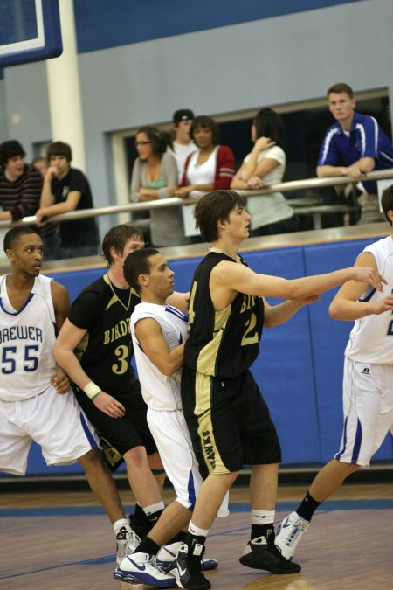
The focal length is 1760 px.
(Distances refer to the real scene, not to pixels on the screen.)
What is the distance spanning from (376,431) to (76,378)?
6.04 feet

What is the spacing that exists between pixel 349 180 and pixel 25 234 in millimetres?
3702

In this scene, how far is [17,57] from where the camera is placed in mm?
10880

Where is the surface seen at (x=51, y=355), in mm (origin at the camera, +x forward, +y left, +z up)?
(10341, 848, -354)

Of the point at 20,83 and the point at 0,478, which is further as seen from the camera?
the point at 20,83

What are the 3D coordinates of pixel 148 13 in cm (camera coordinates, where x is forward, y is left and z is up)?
(2223, 61, 355)

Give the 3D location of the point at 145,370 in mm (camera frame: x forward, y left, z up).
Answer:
(8988, 261, -383)

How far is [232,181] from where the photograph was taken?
14.2 m

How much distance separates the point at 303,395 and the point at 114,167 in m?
9.80

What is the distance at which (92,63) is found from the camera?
23.1m

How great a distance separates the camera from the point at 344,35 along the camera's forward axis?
2019cm

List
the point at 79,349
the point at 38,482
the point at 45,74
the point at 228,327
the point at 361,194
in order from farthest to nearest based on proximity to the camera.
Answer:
the point at 45,74
the point at 38,482
the point at 361,194
the point at 79,349
the point at 228,327

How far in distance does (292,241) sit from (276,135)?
852 mm

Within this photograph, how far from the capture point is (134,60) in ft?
74.3

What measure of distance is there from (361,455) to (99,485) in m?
1.77

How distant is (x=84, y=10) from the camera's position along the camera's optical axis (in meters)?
22.8

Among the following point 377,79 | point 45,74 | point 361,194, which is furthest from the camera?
point 45,74

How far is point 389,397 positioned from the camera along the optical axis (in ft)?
29.3

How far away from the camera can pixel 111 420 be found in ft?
32.5

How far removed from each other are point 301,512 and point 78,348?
5.79ft

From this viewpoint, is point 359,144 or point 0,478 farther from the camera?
point 0,478

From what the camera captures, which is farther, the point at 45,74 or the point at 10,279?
the point at 45,74

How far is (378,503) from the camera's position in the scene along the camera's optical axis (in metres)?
12.0
